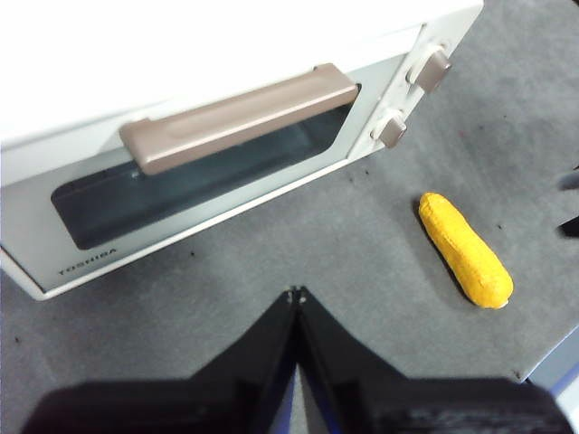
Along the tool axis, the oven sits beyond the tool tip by 10 cm.
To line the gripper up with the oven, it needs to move 4 cm to the left.
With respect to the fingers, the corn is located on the right.
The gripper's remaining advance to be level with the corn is 26 cm.
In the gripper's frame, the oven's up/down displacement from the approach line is 4 cm up.
